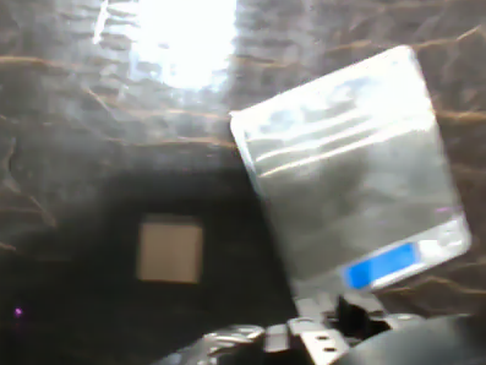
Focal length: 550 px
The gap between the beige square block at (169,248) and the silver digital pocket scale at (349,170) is 43 millimeters.
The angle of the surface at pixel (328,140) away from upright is 88 deg.
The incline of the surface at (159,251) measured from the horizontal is 0 deg.
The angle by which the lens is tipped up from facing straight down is 9 deg.
